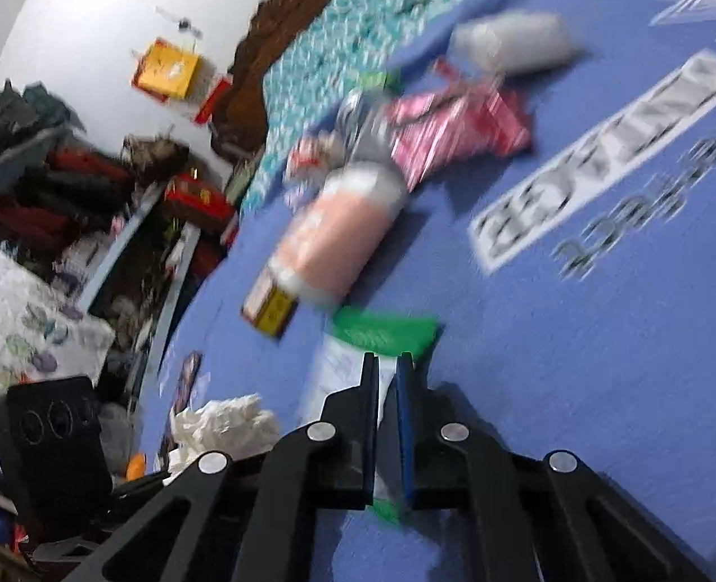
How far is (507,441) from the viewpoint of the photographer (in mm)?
94

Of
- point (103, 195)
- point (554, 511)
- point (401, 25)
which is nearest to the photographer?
point (554, 511)

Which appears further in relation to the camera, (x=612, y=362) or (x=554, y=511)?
(x=612, y=362)

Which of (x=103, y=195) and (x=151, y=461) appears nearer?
(x=151, y=461)

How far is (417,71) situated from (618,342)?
399 millimetres

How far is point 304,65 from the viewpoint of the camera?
150.3cm

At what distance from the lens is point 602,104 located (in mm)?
117

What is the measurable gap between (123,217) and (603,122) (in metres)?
2.075

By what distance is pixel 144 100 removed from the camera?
174.3cm

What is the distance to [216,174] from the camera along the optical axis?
7.102 ft

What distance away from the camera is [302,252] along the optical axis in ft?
0.598

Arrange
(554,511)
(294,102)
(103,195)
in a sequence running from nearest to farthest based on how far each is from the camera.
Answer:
(554,511)
(294,102)
(103,195)

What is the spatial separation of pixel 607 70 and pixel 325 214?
0.180 meters

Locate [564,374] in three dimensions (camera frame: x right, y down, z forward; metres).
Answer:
(0.062, 0.026, 0.089)

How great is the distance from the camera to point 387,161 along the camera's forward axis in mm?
179

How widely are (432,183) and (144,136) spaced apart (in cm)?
249.1

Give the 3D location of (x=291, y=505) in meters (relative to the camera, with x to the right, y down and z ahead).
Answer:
(-0.013, 0.040, 0.055)

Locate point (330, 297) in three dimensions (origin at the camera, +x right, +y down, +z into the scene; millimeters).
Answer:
(-15, 3, 188)

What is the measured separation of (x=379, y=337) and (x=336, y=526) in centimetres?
9.1

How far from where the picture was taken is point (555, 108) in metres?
0.142

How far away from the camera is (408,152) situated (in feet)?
0.530

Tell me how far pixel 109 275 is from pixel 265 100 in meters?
1.282
